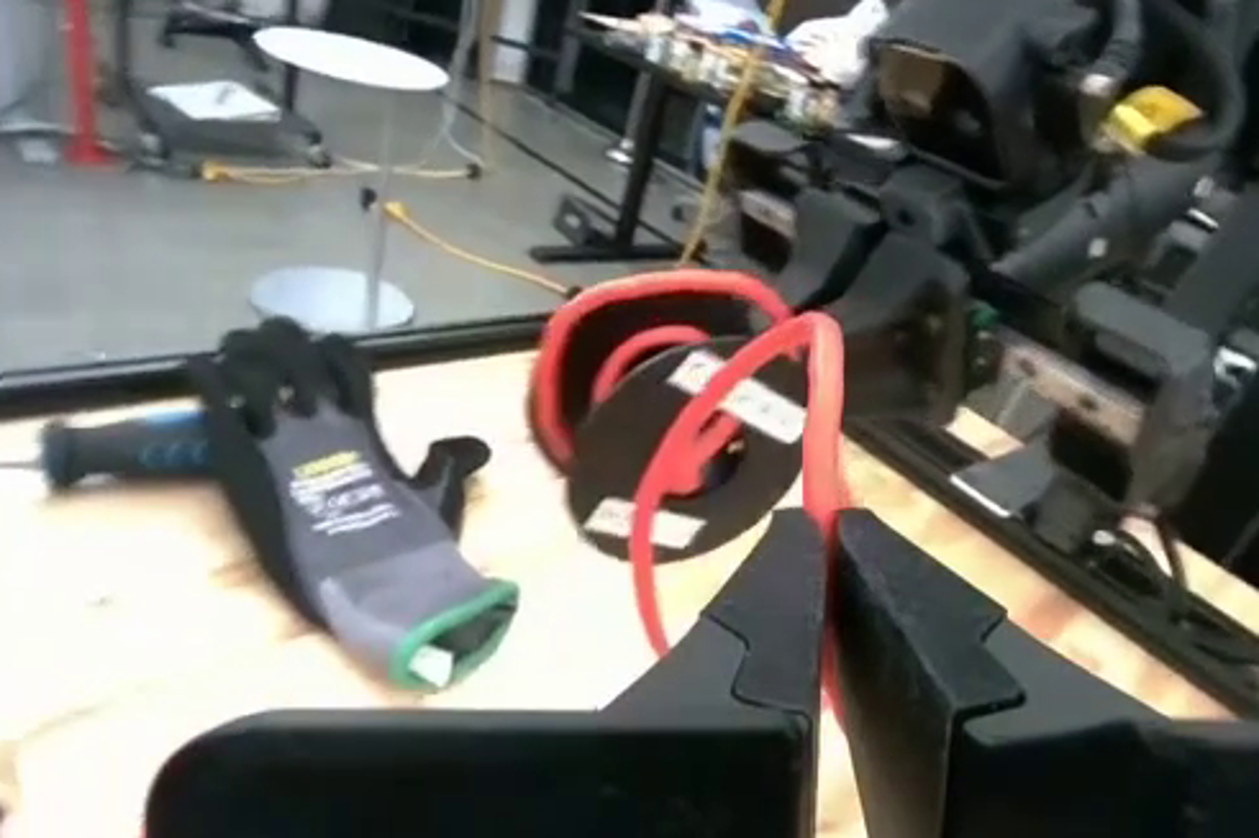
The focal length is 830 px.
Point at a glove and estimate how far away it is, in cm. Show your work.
Position in the image: (352, 524)
Edge pixels: (187, 367), (509, 621)
Apparent size = √((509 - 187)² + (621 - 367)²) = 410 px
True size ≈ 20.5 cm
Distance from the camera = focal length × true size / apparent size = 830 × 20.5 / 410 = 41.5 cm
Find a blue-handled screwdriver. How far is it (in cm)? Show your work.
Position in the image: (147, 447)
Edge pixels: (51, 421), (56, 488)
Apparent size = √((56 - 51)² + (488 - 421)²) = 67 px
True size ≈ 3.1 cm
Distance from the camera = focal length × true size / apparent size = 830 × 3.1 / 67 = 38.4 cm
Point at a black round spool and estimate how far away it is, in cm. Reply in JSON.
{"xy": [752, 475], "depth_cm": 20.8}
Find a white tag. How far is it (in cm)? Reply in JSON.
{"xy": [757, 406], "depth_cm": 20.0}
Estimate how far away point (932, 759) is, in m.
0.062
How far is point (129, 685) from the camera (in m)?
0.315
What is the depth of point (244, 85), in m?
3.423
